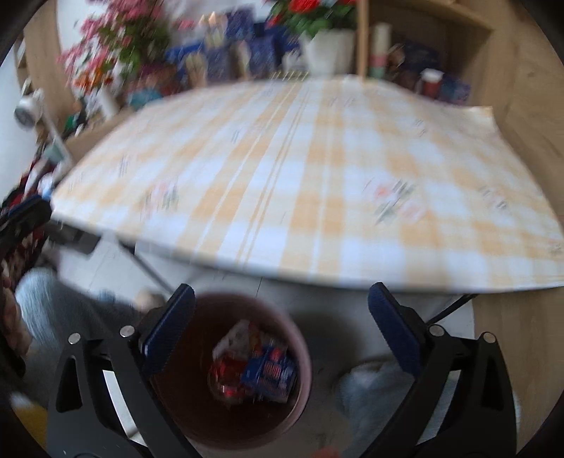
Q: Which sits further from the lens, the table at <317, 176> or the floor at <338, 317>?
A: the floor
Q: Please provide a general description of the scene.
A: The view shows a pale, glossy surface with a faint floral pattern, with flowers and various items along its far side. Below its near edge is a dark, rounded container holding red and blue items. Two black gripper fingers extend into the view from the bottom.
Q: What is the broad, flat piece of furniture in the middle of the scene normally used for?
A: Placing items on or working at.
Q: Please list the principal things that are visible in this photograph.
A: A table, flowers, a white pot, red and blue packages, a dark round container and two black gripper fingers are visible.
